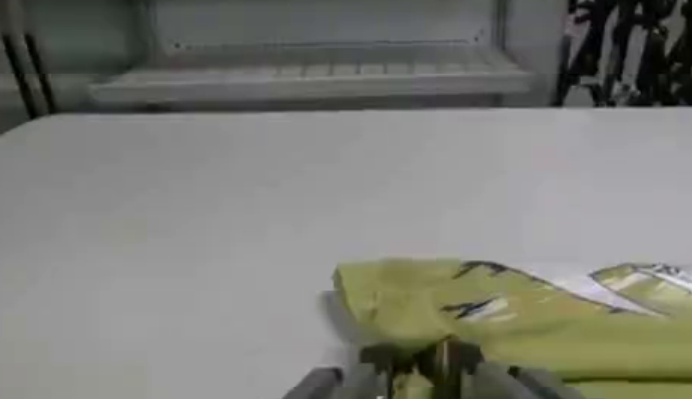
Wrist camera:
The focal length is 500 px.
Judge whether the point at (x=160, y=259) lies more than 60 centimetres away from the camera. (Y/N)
N

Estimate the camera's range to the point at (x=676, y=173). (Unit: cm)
34.8 centimetres

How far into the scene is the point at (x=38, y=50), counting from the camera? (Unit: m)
0.941 metres

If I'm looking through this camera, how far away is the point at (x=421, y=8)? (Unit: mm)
1242 millimetres

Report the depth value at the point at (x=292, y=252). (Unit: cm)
29.3 centimetres

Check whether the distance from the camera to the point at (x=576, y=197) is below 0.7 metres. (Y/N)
Y

